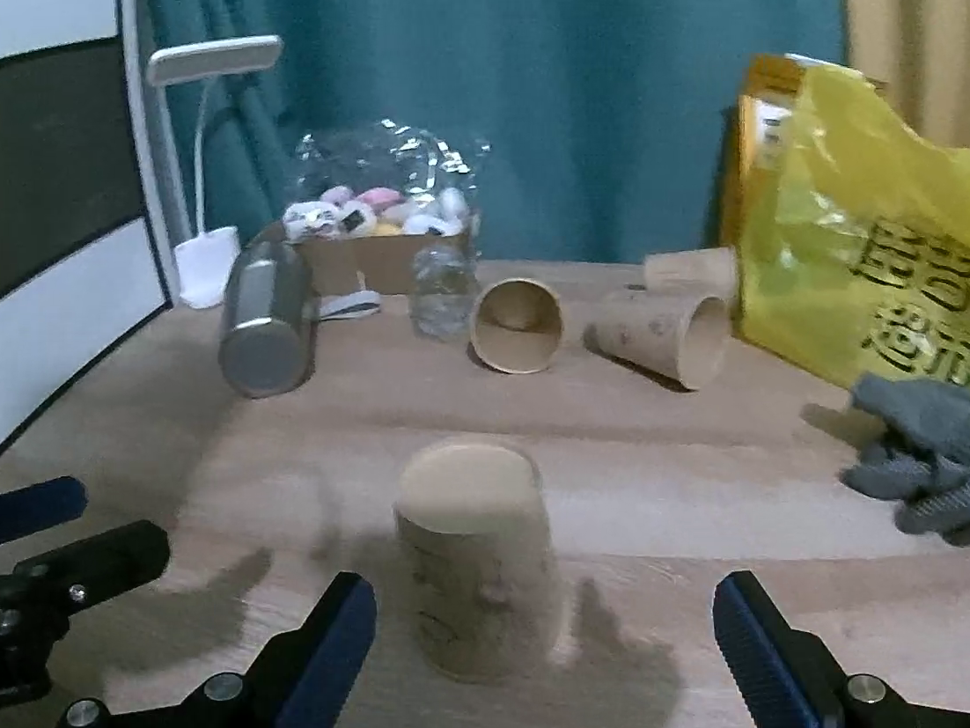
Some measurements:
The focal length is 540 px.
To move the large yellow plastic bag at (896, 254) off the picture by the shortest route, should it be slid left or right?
right
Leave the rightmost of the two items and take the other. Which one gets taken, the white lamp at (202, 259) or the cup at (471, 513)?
the white lamp
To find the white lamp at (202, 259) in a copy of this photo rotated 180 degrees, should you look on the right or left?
right
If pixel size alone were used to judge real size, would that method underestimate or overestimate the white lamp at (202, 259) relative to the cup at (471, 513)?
underestimate
